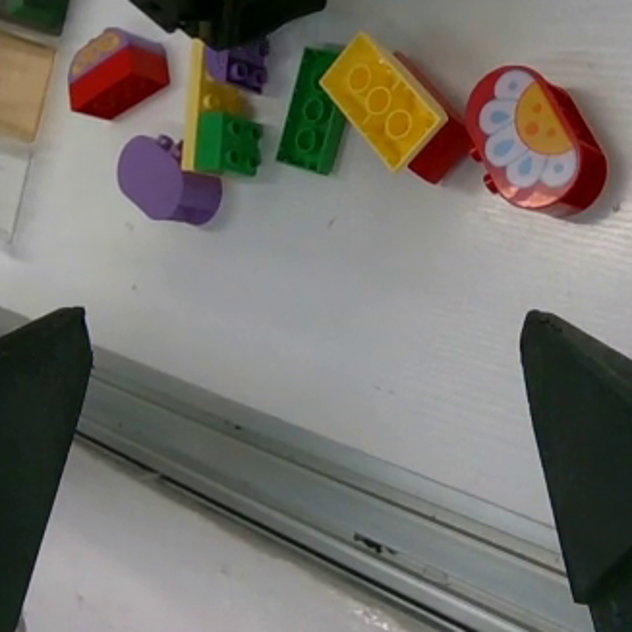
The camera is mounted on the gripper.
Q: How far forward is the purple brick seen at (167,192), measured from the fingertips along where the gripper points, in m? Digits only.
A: 0.213
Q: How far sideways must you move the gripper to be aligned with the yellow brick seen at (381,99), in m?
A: right: 0.027
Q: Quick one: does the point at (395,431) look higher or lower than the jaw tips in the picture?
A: lower
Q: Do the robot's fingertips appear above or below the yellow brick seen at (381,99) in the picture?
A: below
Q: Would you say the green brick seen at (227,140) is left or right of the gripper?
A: left
